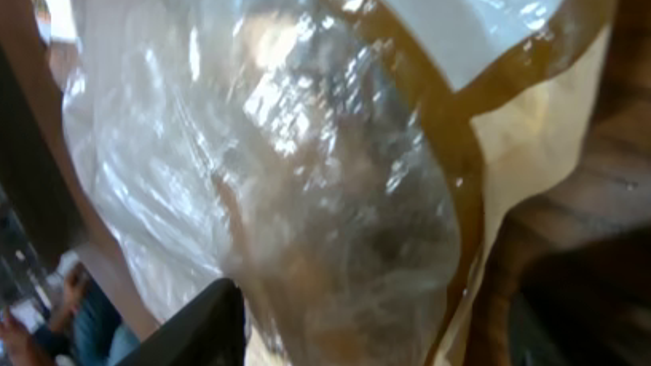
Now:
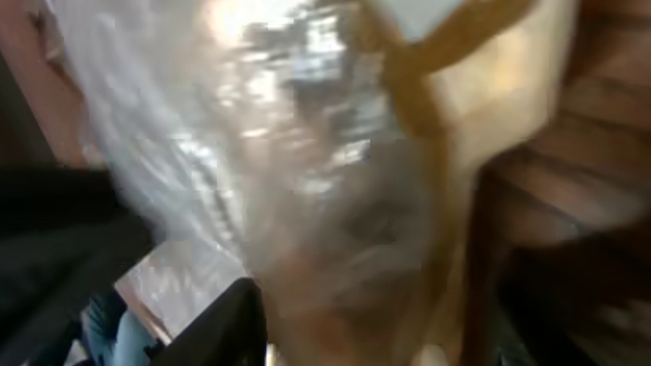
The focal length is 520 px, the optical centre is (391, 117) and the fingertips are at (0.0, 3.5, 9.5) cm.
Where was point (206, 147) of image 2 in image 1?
[231, 178]
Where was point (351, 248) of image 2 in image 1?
[375, 270]
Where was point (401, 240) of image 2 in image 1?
[426, 265]
